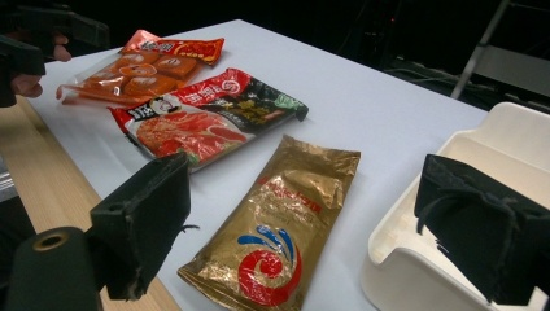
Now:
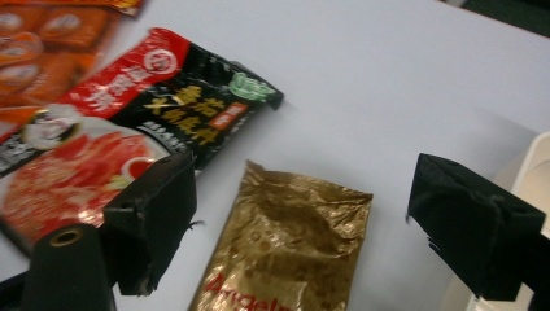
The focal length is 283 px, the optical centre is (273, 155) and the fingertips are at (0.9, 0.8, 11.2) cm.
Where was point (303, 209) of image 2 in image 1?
[316, 161]
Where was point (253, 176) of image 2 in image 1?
[287, 142]
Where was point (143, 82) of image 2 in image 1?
[220, 93]
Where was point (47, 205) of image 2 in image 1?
[163, 136]
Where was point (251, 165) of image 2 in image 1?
[286, 136]
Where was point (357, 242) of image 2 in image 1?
[349, 178]
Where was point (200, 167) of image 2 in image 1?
[254, 134]
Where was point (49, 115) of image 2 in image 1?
[164, 99]
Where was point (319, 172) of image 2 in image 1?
[328, 146]
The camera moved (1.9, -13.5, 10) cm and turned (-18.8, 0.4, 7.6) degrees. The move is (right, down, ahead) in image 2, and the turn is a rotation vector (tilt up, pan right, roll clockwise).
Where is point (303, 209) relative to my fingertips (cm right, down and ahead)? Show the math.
Same point in image 1: (316, 161)
Lens distortion: small
With the camera's turn undone = (316, 161) rotated by (18.8, -0.4, -7.6) degrees = (310, 60)
Parallax in y = 60 − 209 = -149 px
Pixels from centre = 60 − 155 = -95 px
Depth = (focal length × move down − pixels from centre × move ahead) ÷ parallax = (283 × (-13.5) − (-95) × 10) ÷ (-149) = (-3820.5 − (-950)) ÷ (-149) = -2870.5 ÷ (-149) = 19.3 cm
Right of the camera = (x − centre x) × depth ÷ focal length = (303 − 273) × 19.3 ÷ 283 = 2.0 cm
Down from the camera = (y − centre y) × depth ÷ focal length = (209 − 155) × 19.3 ÷ 283 = 3.7 cm
Offset = (right, down, depth) − fingertips = (2.0, 3.7, 19.3) − (0.9, 0.8, 11.2) = (1.1, 2.9, 8.1) cm
Is that point where the fingertips would close? no
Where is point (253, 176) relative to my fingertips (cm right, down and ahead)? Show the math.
Same point in image 1: (287, 142)
Lens distortion: small
With the camera's turn undone = (287, 142) rotated by (18.8, -0.4, -7.6) degrees = (277, 42)
Parallax in y = 42 − 176 = -134 px
Pixels from centre = 42 − 155 = -113 px
Depth = (focal length × move down − pixels from centre × move ahead) ÷ parallax = (283 × (-13.5) − (-113) × 10) ÷ (-134) = (-3820.5 − (-1130)) ÷ (-134) = -2690.5 ÷ (-134) = 20.1 cm
Right of the camera = (x − centre x) × depth ÷ focal length = (253 − 273) × 20.1 ÷ 283 = -1.4 cm
Down from the camera = (y − centre y) × depth ÷ focal length = (176 − 155) × 20.1 ÷ 283 = 1.5 cm
Offset = (right, down, depth) − fingertips = (-1.4, 1.5, 20.1) − (0.9, 0.8, 11.2) = (-2.3, 0.7, 8.9) cm
Is that point where the fingertips would close? no
